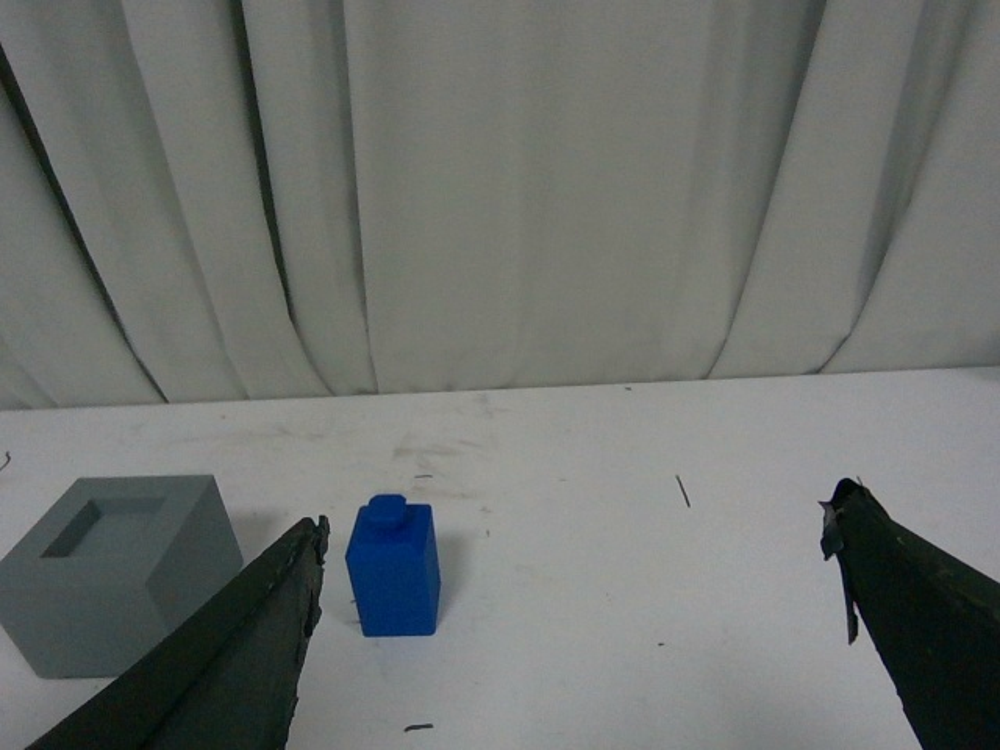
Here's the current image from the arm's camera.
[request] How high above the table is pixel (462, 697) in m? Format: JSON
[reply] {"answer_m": 0.000}
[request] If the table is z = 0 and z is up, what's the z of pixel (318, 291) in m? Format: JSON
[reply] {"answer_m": 0.126}
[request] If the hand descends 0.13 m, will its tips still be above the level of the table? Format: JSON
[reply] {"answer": true}
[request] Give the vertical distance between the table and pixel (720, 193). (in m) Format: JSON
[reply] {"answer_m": 0.198}
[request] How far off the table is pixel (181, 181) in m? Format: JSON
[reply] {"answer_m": 0.227}
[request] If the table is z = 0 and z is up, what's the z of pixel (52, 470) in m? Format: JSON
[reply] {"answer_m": 0.000}
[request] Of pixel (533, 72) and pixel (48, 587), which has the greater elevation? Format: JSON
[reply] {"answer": "pixel (533, 72)"}
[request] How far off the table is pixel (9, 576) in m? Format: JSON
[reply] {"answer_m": 0.082}
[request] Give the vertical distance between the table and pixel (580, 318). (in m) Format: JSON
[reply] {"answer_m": 0.085}
